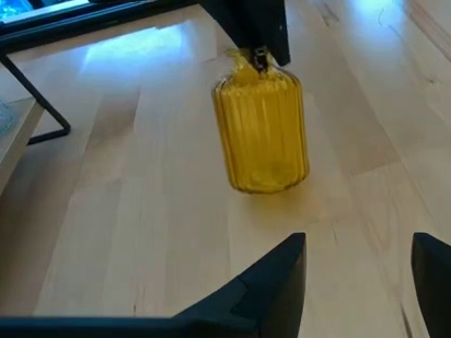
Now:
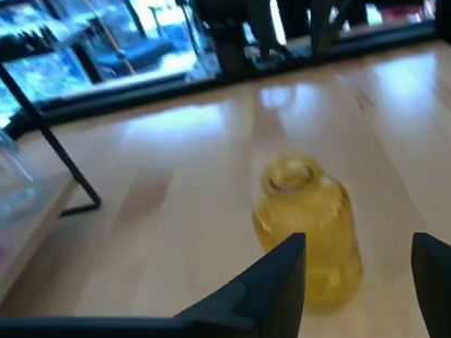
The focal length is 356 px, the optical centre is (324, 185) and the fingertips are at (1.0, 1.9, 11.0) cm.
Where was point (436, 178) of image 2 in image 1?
[395, 88]
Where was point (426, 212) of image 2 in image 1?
[384, 119]
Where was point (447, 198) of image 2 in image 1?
[404, 105]
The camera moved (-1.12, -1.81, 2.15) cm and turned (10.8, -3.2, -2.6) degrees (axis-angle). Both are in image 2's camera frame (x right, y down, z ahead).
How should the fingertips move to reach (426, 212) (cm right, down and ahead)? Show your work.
Same point in image 1: (384, 119)
Lens distortion: small
With the camera's turn undone = (384, 119) rotated by (-10.8, 3.2, 2.6) degrees = (405, 190)
Disparity in y = 190 - 212 = -22 px
Pixels from centre = 190 - 185 = 5 px
Depth = (focal length * move down - pixels from centre * move ahead) / disparity = (356 * (-1.81) - 5 * 2.15) / (-22) = (-644.36 - 10.75) / (-22) = -655.11 / (-22) = 29.8 cm
Right of the camera = (x - centre x) * depth / focal length = (426 - 324) * 29.8 / 356 = 8.5 cm
Down from the camera = (y - centre y) * depth / focal length = (212 - 185) * 29.8 / 356 = 2.3 cm
Offset = (right, down, depth) - fingertips = (8.5, 2.3, 29.8) - (1.0, 1.9, 11.0) = (7.5, 0.4, 18.8) cm
Is that point where the fingertips would close? no
